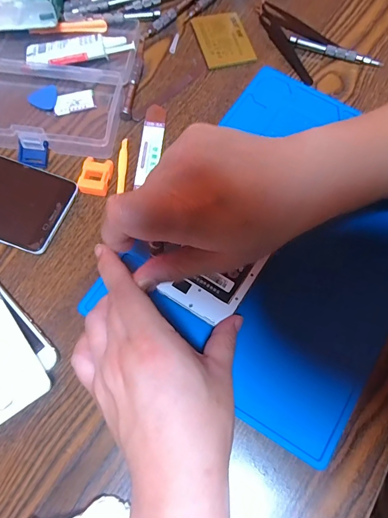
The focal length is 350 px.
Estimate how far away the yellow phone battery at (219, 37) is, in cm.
38.5
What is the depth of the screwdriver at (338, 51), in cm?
38.2
